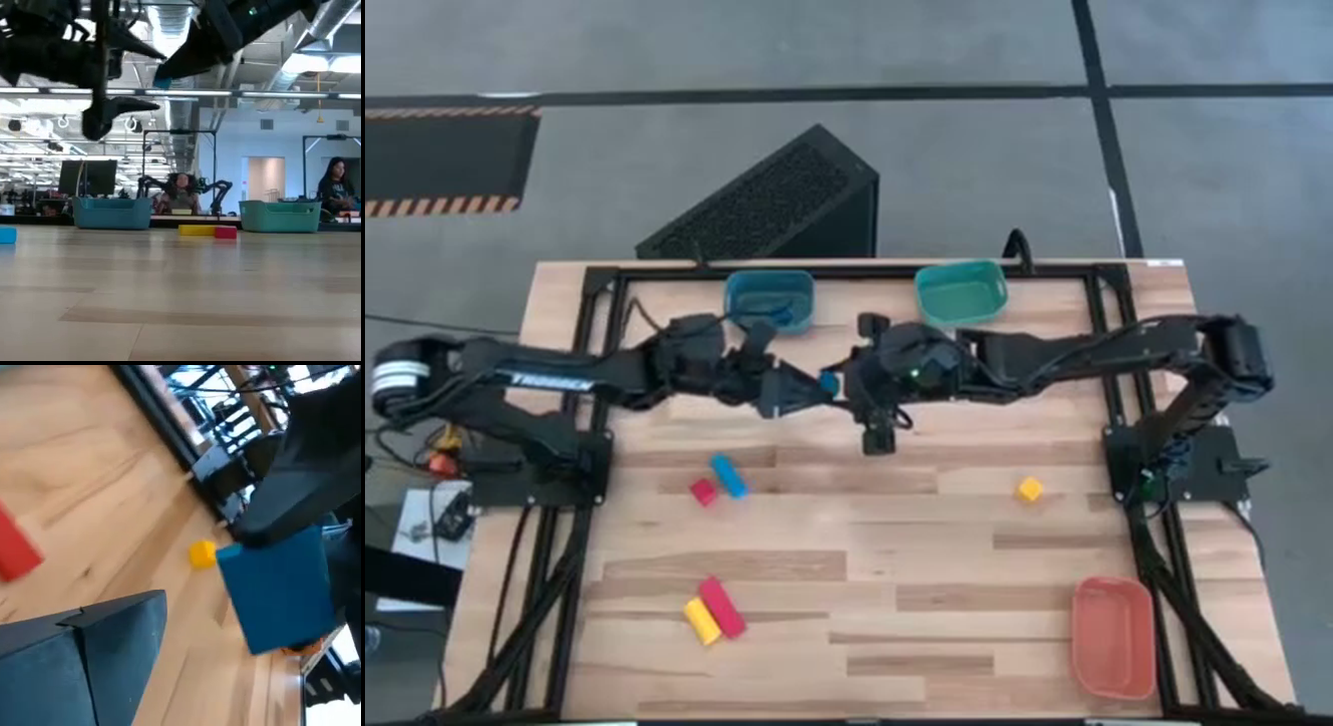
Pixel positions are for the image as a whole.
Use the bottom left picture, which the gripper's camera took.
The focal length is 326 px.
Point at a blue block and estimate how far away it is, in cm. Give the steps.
Location: (279, 588)
Edge pixels: (233, 603), (330, 581)
Size in pixels = √((330 - 233)² + (603 - 581)²) = 99 px
Actual size ≈ 3.2 cm
Depth = focal length × actual size / size in pixels = 326 × 3.2 / 99 = 10.5 cm
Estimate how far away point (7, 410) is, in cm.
31.1
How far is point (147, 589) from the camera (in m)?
0.370
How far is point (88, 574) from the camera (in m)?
0.309
